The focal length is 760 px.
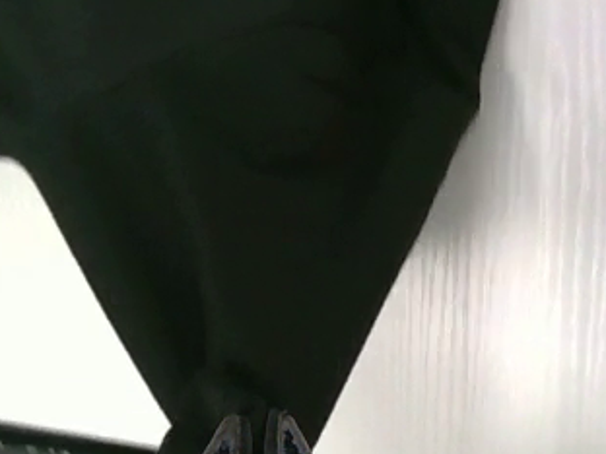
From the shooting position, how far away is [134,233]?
33.4 cm

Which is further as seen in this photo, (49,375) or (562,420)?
(49,375)

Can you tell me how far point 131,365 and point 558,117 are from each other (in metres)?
0.226

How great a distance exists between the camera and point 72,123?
34.4 centimetres

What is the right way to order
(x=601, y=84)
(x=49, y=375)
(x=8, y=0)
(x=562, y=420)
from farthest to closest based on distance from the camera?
1. (x=49, y=375)
2. (x=8, y=0)
3. (x=562, y=420)
4. (x=601, y=84)

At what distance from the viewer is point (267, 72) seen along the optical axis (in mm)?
304

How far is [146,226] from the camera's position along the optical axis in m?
0.333

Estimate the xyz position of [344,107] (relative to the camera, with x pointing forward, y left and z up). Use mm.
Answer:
(298, -16, 44)

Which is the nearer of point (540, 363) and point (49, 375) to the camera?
point (540, 363)

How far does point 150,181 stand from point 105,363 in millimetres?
105

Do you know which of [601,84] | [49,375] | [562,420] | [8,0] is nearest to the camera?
[601,84]

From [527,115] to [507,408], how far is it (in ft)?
0.381

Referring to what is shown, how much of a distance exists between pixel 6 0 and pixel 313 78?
0.510ft

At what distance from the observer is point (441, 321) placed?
0.309 meters

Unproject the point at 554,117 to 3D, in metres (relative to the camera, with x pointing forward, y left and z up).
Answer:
(0.279, -0.089, 0.038)

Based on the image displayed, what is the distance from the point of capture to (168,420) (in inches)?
13.26

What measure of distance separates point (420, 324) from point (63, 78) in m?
0.190

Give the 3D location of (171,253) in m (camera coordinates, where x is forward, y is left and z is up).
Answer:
(0.327, 0.056, -0.012)

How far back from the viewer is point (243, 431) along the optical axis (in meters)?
0.127

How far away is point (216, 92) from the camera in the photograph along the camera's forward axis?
1.026 ft

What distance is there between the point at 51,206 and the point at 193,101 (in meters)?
0.093

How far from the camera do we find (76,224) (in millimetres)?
346
